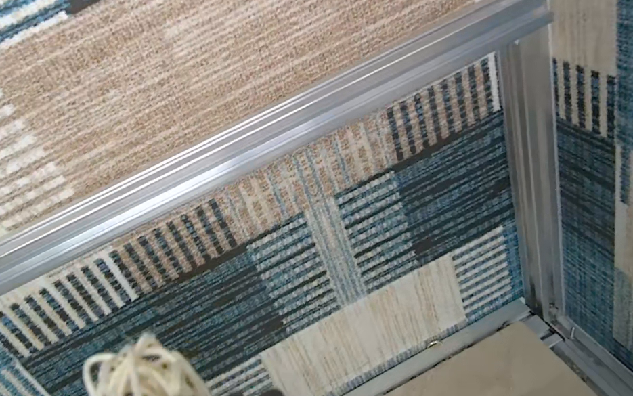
Pick the farther one: the point at (441, 103) or the point at (608, 28).
Options: the point at (441, 103) | the point at (608, 28)
the point at (441, 103)

Compared with the point at (483, 151), is the point at (37, 331) closer to the camera?
Options: No | Yes
Yes

what is distance between the point at (608, 28) and the point at (483, 151)
Options: 31 cm | 13 cm | 20 cm | 8 cm
20 cm

Which is nearer to us in this shot, the point at (234, 216) or the point at (420, 248)?
Options: the point at (234, 216) | the point at (420, 248)
the point at (234, 216)

Tell me how far into the scene the point at (78, 93) sits, measured from the camera.
Options: 65 cm | 34 cm
34 cm

